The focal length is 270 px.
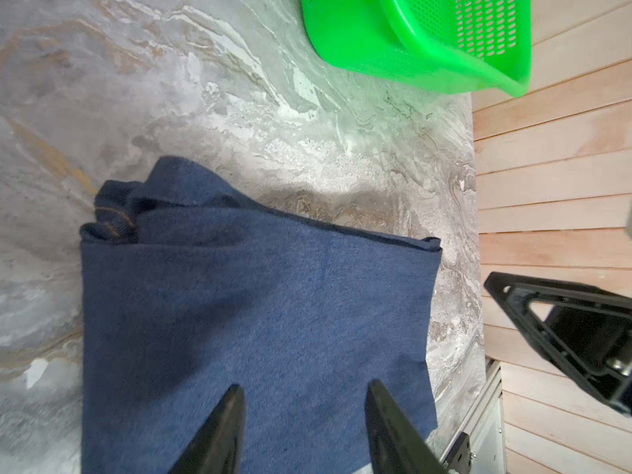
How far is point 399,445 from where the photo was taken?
6.5cm

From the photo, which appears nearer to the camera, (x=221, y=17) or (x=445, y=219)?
(x=221, y=17)

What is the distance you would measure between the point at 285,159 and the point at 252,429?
0.182 metres

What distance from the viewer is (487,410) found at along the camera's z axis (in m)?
0.560

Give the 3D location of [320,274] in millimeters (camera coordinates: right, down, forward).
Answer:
(3, 25, 189)

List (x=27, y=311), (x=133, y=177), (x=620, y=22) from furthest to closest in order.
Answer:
1. (x=620, y=22)
2. (x=133, y=177)
3. (x=27, y=311)

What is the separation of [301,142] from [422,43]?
10.8 centimetres

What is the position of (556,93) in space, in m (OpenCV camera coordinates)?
(0.419, -0.234, 0.490)

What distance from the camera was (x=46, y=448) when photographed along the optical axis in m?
0.123

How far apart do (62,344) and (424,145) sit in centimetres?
42.0

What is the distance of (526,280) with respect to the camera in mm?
226

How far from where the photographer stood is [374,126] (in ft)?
1.012

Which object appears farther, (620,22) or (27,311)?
(620,22)

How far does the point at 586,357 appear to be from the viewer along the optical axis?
0.616 feet

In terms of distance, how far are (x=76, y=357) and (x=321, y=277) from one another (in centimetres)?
14.5

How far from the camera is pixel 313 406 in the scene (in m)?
0.185

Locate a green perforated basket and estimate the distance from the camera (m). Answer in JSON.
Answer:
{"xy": [405, 61], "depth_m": 0.240}

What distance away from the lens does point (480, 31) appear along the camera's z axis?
1.331ft

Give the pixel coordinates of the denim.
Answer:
[261, 307]
